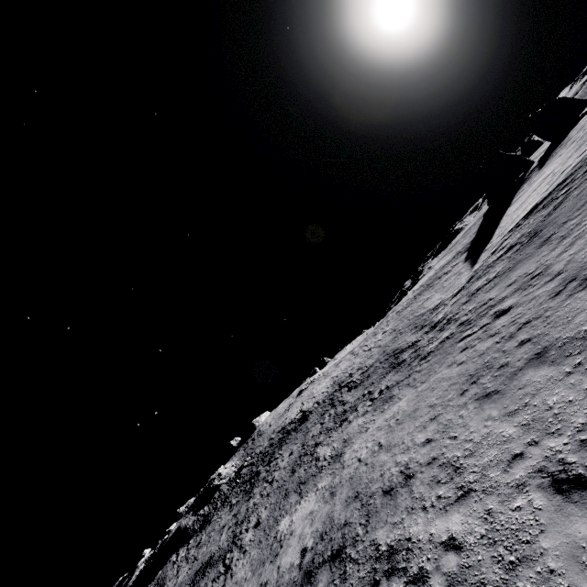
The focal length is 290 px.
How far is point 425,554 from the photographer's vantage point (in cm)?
575

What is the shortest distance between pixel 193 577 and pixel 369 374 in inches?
930

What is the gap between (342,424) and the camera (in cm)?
2306

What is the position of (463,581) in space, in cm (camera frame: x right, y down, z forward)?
(268, 452, 462)

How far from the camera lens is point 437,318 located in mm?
22469

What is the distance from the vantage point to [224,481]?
155ft

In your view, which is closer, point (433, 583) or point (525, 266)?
point (433, 583)

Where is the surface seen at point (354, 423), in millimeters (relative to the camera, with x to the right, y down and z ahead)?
(4218, 8975, 20297)

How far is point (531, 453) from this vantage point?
5348 mm

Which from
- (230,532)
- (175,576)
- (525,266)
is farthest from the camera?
(175,576)

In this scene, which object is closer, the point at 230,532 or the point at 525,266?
the point at 525,266

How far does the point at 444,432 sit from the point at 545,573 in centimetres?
524

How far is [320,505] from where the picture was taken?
14047mm

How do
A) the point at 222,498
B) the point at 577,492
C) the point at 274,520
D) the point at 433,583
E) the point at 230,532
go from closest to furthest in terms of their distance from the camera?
the point at 577,492 < the point at 433,583 < the point at 274,520 < the point at 230,532 < the point at 222,498

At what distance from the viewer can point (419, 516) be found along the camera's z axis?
682 cm

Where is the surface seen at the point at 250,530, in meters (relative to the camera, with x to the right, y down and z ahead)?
(-3.22, 17.91, 22.17)

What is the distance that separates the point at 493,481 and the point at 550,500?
1.38 meters

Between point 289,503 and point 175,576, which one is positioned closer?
point 289,503

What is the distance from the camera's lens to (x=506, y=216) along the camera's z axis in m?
28.3

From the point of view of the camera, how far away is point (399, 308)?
43500mm

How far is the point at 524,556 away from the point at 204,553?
35.3m

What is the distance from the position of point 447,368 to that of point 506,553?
8806 mm

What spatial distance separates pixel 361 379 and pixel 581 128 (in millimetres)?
30510
